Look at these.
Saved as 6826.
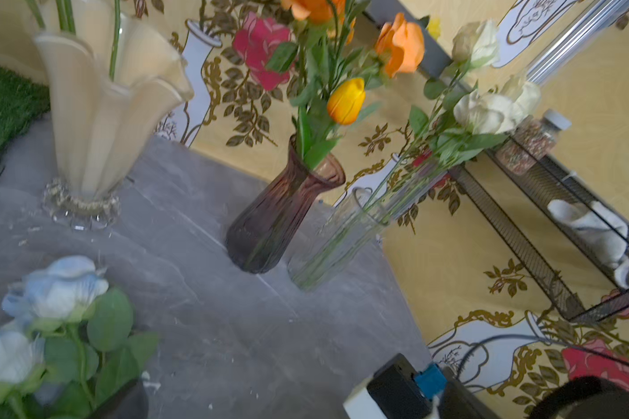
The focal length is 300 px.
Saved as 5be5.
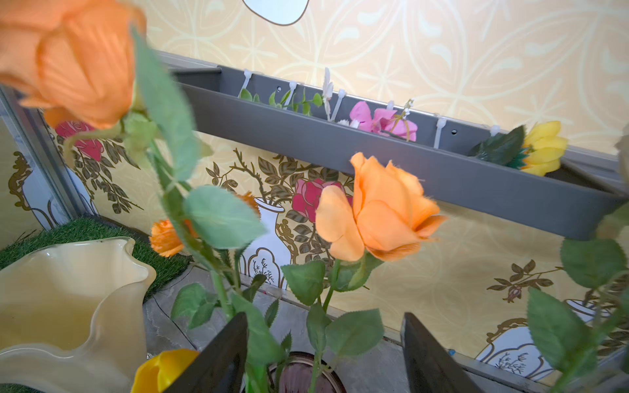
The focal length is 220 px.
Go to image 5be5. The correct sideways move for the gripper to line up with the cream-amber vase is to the left.
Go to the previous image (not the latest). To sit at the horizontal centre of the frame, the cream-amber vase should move right.
